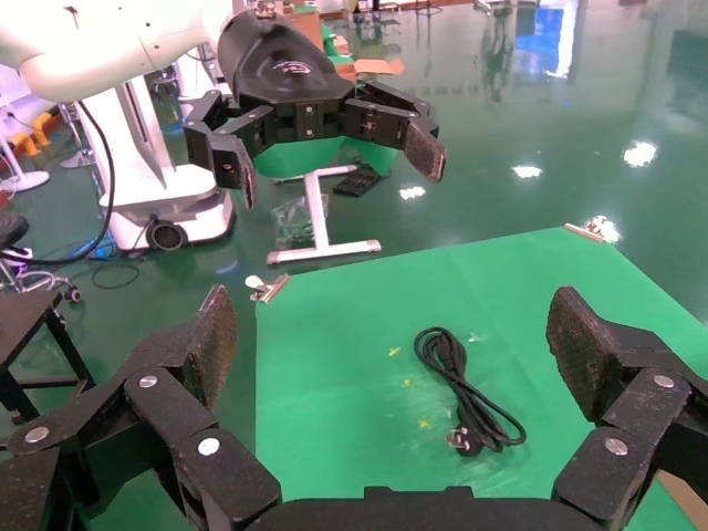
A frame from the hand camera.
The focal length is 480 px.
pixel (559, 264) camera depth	78.9 centimetres.
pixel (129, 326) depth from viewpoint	197.8 centimetres.
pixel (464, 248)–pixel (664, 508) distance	50.3 centimetres.
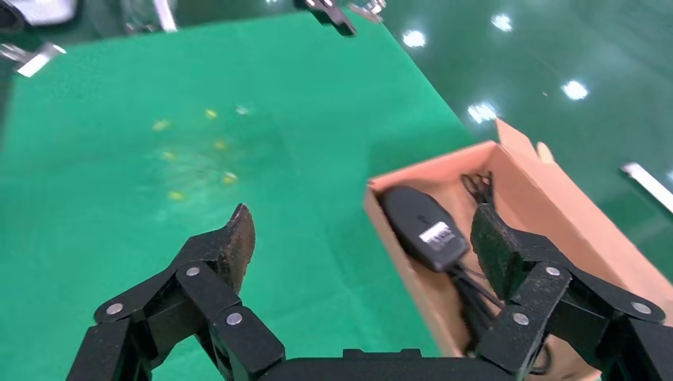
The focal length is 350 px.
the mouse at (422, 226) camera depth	34.6 centimetres.
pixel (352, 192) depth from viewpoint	43.0 centimetres.
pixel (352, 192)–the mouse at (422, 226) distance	11.3 centimetres.
